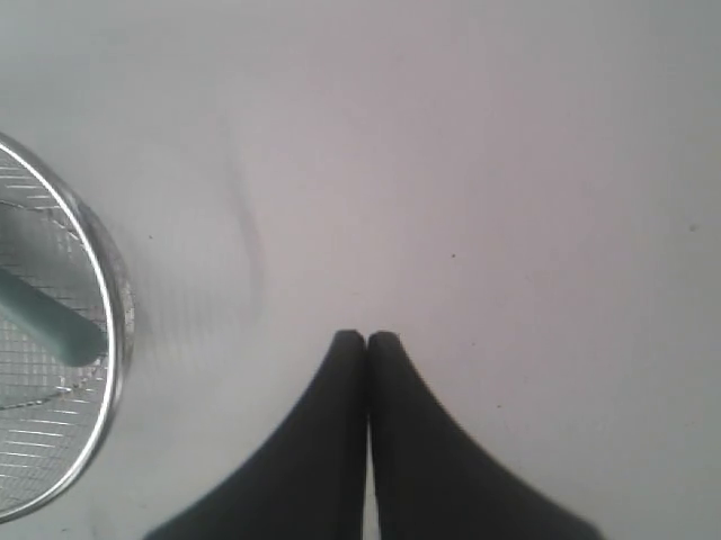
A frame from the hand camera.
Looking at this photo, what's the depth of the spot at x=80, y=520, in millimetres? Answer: 331 millimetres
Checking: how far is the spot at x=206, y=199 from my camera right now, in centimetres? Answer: 30.3 centimetres
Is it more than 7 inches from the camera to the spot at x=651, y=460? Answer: Yes
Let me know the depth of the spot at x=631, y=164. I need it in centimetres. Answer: 25.4 centimetres
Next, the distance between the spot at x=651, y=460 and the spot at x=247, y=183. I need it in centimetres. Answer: 23.8 centimetres
